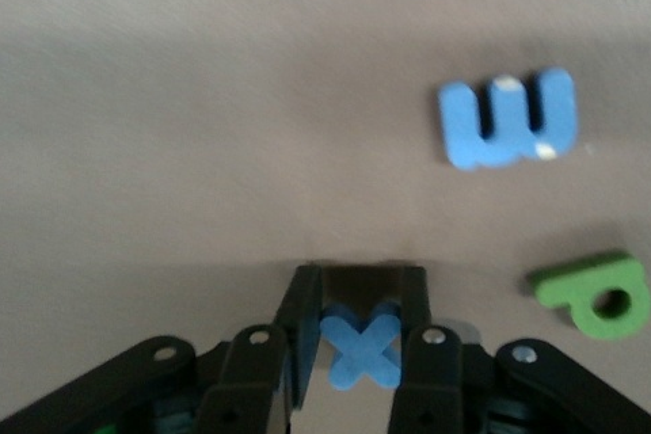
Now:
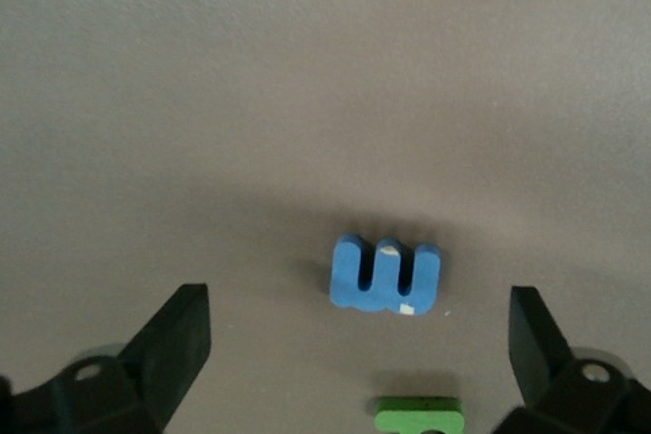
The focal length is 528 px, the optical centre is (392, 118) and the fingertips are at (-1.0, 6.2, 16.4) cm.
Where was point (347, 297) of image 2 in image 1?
[472, 155]
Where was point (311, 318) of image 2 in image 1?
[434, 194]
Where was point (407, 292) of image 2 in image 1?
[542, 129]
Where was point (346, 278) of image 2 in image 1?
[465, 133]
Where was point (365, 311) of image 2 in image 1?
[496, 166]
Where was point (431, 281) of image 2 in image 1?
[567, 108]
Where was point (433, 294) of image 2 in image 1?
[572, 124]
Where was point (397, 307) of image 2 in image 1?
[533, 150]
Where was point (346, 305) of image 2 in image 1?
[472, 166]
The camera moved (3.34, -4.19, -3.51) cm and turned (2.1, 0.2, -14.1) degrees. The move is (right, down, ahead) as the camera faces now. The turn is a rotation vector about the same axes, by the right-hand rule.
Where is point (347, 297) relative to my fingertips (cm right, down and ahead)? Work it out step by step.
In image 1: (472, 155)
Lens distortion: small
With the camera's turn undone = (472, 155) rotated by (-2.1, -0.2, 14.1) degrees = (457, 193)
Parallax in x = 457 − 347 = 110 px
Pixels from centre = 457 − 392 = 65 px
Depth = (focal length × move right − pixels from centre × move ahead) / parallax = (528 × 3.34 − 65 × (-3.51)) / 110 = (1763.52 − (-228.15)) / 110 = 1991.67 / 110 = 18.1 cm
Right of the camera = (x − centre x) × depth / focal length = (347 − 392) × 18.1 / 528 = -1.5 cm
Down from the camera = (y − centre y) × depth / focal length = (297 − 118) × 18.1 / 528 = 6.1 cm
Offset = (right, down, depth) − fingertips = (-1.5, 6.1, 18.1) − (-1.0, 6.2, 16.4) = (-0.5, -0.1, 1.7) cm
Between the fingers? no
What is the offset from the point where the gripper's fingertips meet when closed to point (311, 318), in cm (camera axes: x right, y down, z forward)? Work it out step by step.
In image 1: (434, 194)
Lens distortion: small
With the camera's turn undone = (434, 194) rotated by (-2.1, -0.2, 14.1) degrees = (410, 221)
Parallax in x = 410 − 311 = 99 px
Pixels from centre = 410 − 392 = 18 px
Depth = (focal length × move right − pixels from centre × move ahead) / parallax = (528 × 3.34 − 18 × (-3.51)) / 99 = (1763.52 − (-63.18)) / 99 = 1826.7 / 99 = 18.5 cm
Right of the camera = (x − centre x) × depth / focal length = (311 − 392) × 18.5 / 528 = -2.8 cm
Down from the camera = (y − centre y) × depth / focal length = (318 − 118) × 18.5 / 528 = 7.0 cm
Offset = (right, down, depth) − fingertips = (-2.8, 7.0, 18.5) − (-1.0, 6.2, 16.4) = (-1.8, 0.8, 2.1) cm
Between the fingers? no
